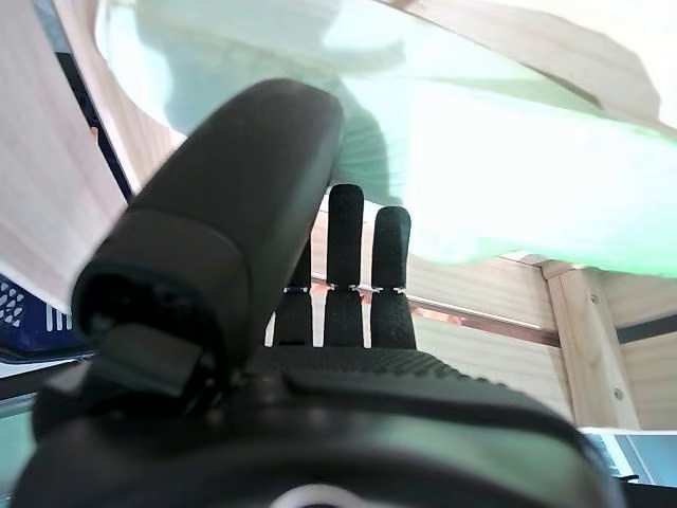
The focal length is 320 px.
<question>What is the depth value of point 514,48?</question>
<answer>146 millimetres</answer>
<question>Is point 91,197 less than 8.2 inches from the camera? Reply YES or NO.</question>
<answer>YES</answer>
